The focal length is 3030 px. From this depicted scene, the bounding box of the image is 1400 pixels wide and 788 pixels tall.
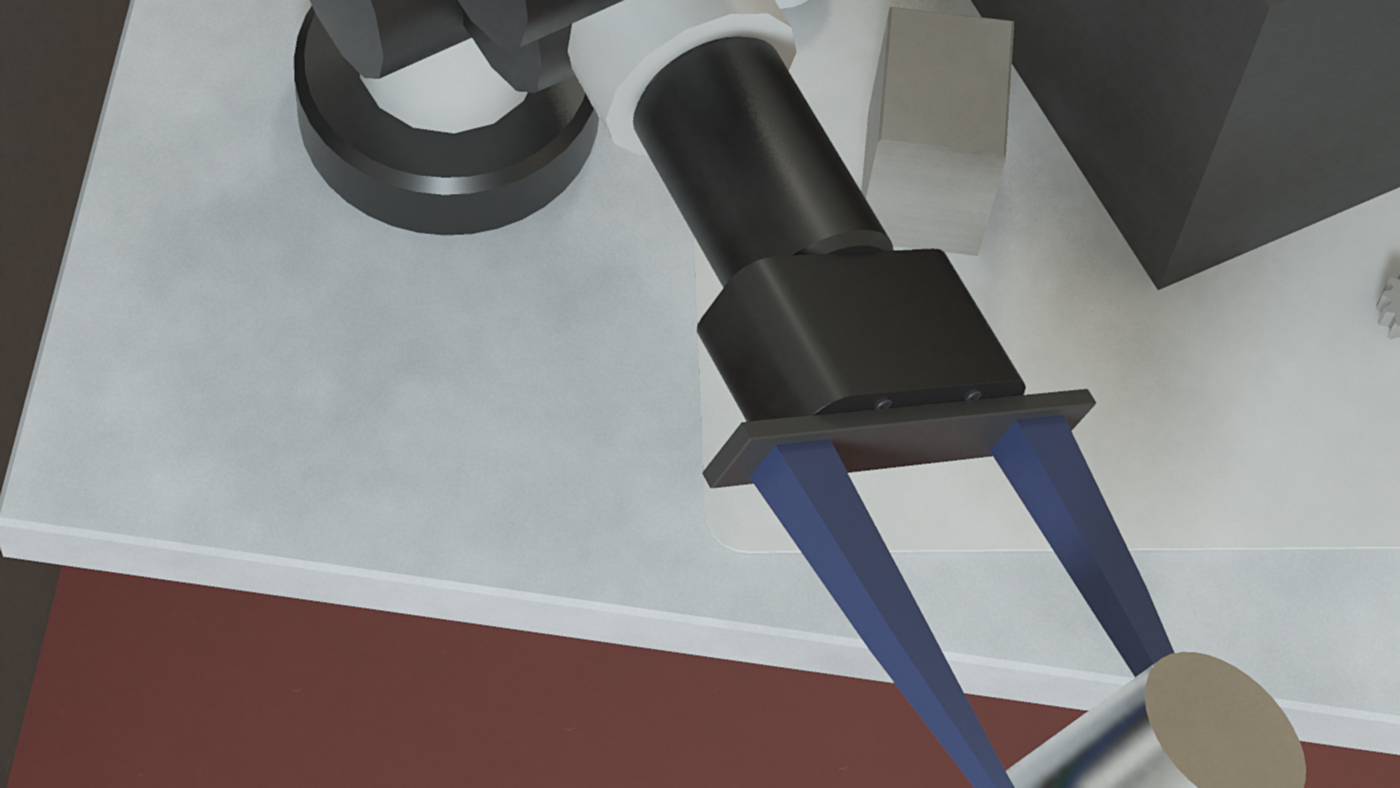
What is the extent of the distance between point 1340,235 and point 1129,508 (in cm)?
13.7

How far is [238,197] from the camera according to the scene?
1049 mm

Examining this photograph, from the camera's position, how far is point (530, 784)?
5.623 feet

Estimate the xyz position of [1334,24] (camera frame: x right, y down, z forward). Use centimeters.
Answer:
(19.6, -11.4, 93.6)

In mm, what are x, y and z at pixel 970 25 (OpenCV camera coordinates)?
(91, -124, 1021)

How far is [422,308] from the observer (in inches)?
40.68

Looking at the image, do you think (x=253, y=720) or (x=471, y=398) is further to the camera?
(x=253, y=720)

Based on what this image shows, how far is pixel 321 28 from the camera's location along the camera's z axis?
1.042 metres

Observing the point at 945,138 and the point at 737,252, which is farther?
the point at 945,138

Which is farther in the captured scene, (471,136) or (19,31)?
(19,31)

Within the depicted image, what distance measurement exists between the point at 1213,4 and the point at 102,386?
38.4cm

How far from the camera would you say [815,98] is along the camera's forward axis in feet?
3.550

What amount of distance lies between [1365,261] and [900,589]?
1.140ft

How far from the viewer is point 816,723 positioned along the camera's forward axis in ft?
5.715

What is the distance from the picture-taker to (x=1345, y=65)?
96.6 centimetres

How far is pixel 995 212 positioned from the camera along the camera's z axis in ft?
3.492

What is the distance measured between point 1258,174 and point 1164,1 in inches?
3.05

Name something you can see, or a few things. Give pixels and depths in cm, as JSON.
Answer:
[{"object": "block", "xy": [938, 128], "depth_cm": 100.1}]
